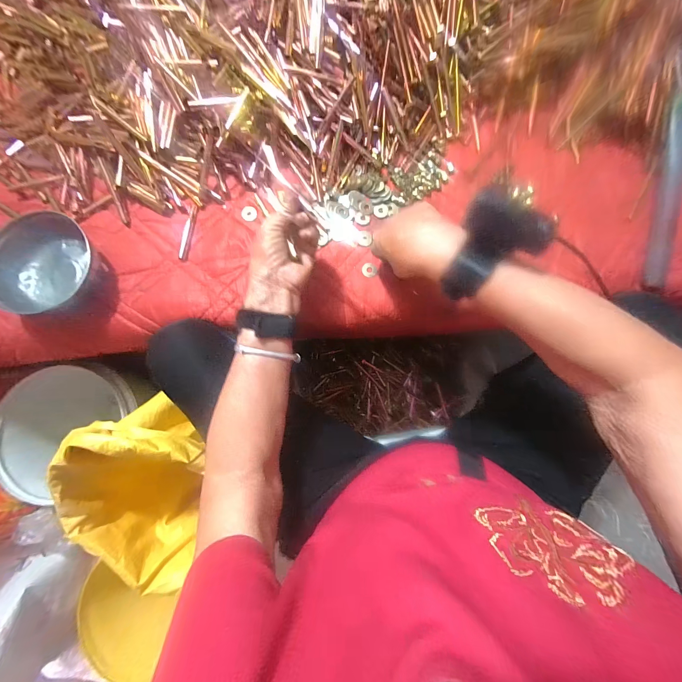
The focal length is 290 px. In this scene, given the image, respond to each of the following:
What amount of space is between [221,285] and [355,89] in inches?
13.19

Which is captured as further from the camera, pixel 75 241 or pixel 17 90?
pixel 17 90

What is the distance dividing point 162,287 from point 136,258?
0.063 meters

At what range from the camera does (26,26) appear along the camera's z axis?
0.479 m

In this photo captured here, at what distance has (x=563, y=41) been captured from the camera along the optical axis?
43.1cm

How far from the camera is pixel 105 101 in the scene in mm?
421

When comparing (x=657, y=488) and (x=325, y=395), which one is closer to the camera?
(x=657, y=488)

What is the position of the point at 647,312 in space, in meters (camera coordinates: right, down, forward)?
(0.436, -0.040, 0.413)

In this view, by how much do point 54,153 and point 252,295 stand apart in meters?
0.423

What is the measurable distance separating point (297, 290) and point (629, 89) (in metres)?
0.567

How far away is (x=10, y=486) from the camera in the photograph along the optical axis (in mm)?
593

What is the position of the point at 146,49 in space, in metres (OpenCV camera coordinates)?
(-0.269, -0.403, 0.401)

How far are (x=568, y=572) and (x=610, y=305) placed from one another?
20.3cm

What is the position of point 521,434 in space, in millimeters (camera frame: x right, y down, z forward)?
(404, 209, 649)

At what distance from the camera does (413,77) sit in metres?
0.428

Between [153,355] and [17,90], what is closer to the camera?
[153,355]

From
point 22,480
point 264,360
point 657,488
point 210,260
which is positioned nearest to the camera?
point 657,488

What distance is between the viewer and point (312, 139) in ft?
1.386

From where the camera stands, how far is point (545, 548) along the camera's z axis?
0.741 ft

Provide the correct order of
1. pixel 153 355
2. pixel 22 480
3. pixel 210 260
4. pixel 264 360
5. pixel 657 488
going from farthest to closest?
pixel 22 480
pixel 210 260
pixel 153 355
pixel 264 360
pixel 657 488

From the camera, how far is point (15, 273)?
0.411 metres

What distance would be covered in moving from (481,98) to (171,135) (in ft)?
1.578

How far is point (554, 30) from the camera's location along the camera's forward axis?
1.410 feet
